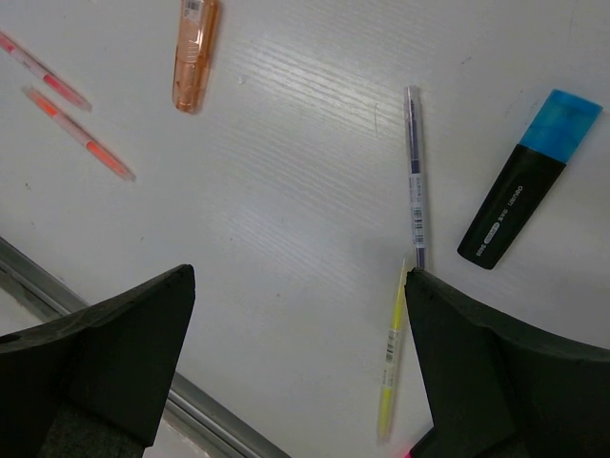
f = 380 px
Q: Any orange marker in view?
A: yes
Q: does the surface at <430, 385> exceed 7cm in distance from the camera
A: yes
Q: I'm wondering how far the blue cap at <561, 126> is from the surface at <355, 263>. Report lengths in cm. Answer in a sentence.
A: It's about 14.9cm.
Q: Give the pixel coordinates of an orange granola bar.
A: There isn't an orange granola bar in this view.
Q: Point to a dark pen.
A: <414, 161>
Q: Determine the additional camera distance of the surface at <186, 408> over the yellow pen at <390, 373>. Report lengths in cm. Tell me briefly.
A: About 10.1cm.
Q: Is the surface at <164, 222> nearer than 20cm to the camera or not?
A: no
